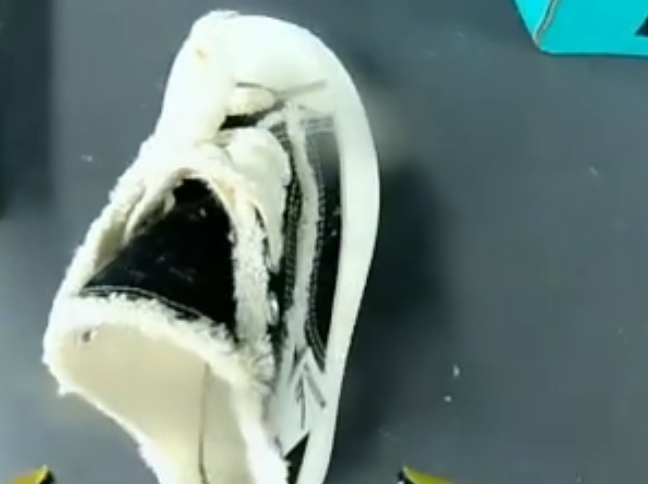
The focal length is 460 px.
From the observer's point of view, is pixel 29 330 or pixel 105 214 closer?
pixel 105 214

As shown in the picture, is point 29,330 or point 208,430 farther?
point 29,330

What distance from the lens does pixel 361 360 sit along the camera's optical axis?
0.220 meters

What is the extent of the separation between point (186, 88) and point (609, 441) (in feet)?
0.818

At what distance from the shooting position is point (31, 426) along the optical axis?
275 millimetres

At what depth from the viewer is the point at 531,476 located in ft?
0.636

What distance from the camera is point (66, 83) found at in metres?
0.275

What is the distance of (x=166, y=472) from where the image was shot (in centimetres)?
18.5

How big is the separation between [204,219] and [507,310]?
143 mm

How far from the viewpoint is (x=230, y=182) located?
0.148 metres

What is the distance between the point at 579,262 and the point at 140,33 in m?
0.282

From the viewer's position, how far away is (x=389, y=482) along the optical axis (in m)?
0.212

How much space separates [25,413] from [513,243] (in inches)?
13.65

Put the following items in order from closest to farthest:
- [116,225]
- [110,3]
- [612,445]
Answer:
[116,225] < [612,445] < [110,3]

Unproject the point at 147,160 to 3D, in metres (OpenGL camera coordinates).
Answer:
(-0.064, 0.032, -0.160)

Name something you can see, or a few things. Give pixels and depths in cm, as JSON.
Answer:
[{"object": "shoe", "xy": [217, 284], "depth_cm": 13.3}]

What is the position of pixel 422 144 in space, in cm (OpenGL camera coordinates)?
(4.9, 4.8, -21.9)

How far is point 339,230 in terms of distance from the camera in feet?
0.619
